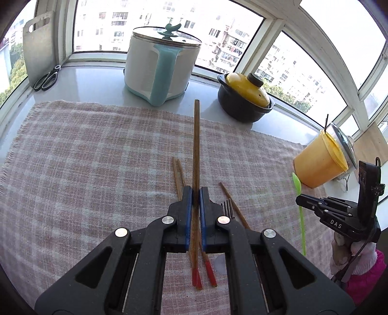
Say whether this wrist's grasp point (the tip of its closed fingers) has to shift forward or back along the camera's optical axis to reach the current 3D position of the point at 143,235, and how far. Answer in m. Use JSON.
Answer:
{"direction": "back", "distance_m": 0.061}

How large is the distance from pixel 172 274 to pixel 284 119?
0.666 metres

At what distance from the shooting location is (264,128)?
427 millimetres

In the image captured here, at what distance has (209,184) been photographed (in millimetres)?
253

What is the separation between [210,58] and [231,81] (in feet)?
0.613

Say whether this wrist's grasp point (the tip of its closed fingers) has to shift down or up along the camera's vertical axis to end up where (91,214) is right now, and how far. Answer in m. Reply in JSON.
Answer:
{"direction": "down", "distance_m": 0.050}

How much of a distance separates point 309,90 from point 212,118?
62.8 centimetres

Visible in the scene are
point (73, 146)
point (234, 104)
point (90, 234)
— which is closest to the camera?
point (90, 234)

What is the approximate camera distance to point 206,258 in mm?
177

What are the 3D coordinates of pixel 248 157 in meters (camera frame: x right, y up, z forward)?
(0.125, -0.010, 0.326)

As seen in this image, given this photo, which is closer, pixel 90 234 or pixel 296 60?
pixel 90 234

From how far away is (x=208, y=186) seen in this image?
0.250 m

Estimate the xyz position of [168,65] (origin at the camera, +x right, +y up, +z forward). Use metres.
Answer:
(-0.043, 0.150, 0.220)

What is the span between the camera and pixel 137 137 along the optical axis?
0.254m

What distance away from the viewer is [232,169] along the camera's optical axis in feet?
0.945

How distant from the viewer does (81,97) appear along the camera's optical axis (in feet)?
0.853

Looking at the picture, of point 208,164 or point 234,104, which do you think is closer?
point 208,164

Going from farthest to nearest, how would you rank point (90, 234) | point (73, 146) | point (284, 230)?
1. point (284, 230)
2. point (73, 146)
3. point (90, 234)

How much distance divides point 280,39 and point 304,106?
0.449m

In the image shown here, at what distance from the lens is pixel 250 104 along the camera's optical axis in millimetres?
331

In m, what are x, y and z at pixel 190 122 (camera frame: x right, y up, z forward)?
(-0.010, 0.068, 0.323)

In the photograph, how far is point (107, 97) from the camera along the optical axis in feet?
0.934

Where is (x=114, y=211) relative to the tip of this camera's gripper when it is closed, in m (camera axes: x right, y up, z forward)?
(-0.111, -0.046, 0.044)

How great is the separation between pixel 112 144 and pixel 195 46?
249 millimetres

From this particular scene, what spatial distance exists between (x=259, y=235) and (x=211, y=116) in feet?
1.070

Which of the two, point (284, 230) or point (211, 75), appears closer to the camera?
point (284, 230)

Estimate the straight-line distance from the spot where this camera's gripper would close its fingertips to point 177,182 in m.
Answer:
0.104
